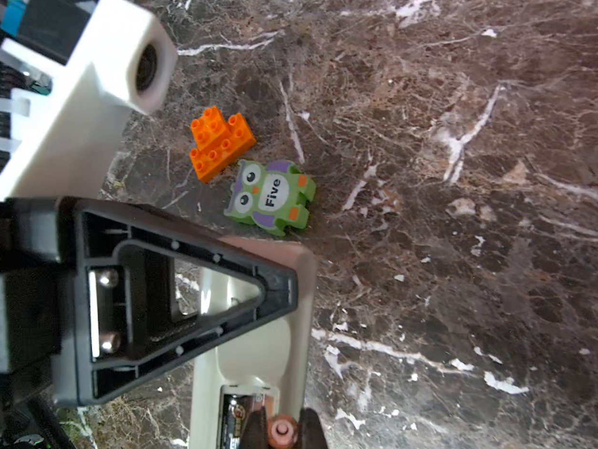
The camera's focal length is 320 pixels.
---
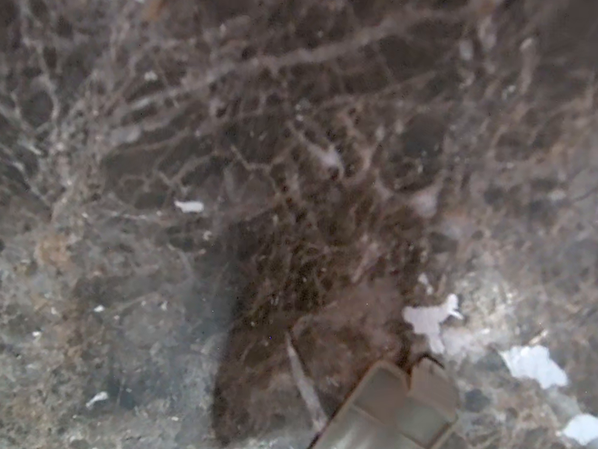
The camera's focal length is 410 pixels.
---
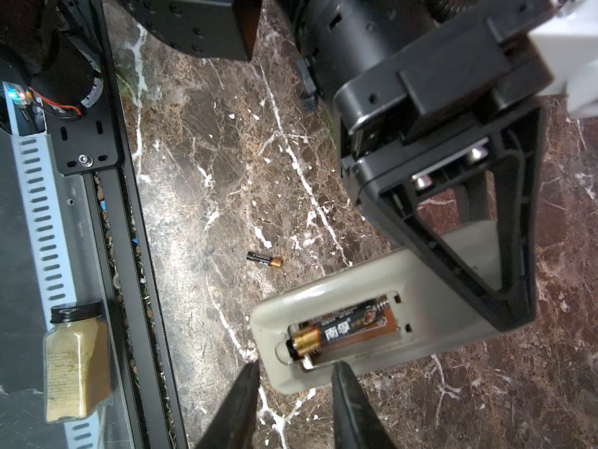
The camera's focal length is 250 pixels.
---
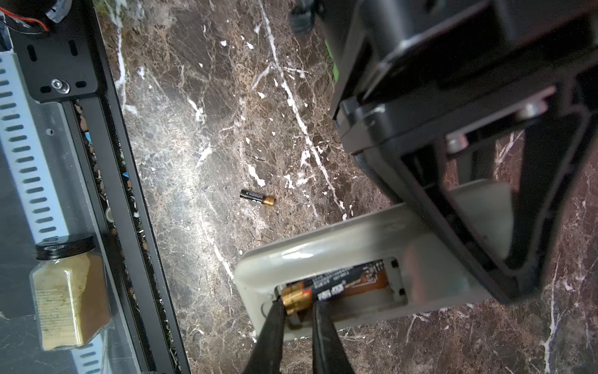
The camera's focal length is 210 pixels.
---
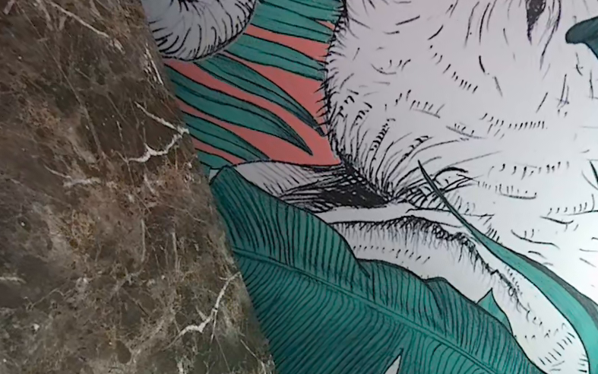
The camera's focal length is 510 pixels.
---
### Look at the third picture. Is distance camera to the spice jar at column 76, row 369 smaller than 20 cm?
nope

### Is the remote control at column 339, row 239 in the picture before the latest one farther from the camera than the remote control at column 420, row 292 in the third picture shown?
nope

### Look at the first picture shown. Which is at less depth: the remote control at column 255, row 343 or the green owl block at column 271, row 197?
the remote control

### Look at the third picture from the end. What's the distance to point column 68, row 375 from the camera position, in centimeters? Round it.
24 cm

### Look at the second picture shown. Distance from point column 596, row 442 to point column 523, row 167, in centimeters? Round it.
6 cm

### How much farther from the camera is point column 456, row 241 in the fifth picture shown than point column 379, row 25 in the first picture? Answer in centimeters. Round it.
42 cm

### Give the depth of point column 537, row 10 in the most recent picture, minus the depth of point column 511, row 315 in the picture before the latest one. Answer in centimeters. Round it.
33 cm

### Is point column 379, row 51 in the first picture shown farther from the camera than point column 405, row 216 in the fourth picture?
yep

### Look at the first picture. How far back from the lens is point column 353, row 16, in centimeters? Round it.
30 cm

